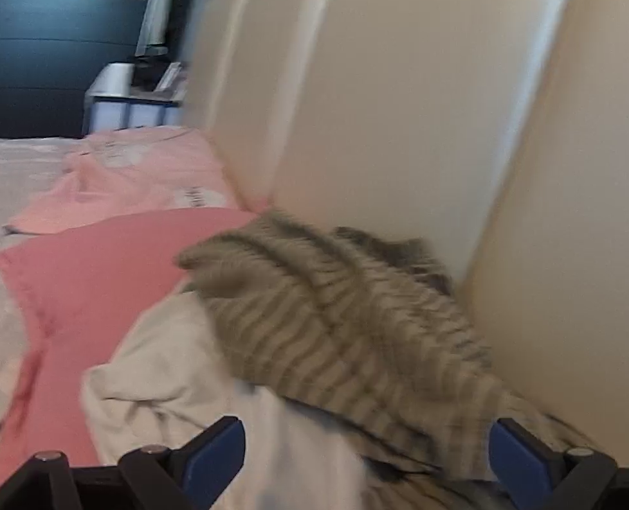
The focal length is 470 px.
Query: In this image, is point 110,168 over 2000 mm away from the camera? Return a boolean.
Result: False
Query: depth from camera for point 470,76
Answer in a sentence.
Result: I'd estimate 445 mm.
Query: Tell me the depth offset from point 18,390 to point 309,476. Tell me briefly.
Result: Close to -184 mm.
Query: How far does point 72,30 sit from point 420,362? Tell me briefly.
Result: Estimated: 2413 mm.
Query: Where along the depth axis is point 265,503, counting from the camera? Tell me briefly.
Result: 214 mm.
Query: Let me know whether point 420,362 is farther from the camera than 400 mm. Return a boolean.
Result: False
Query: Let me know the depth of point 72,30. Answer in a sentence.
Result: Point 72,30 sits about 1952 mm away.
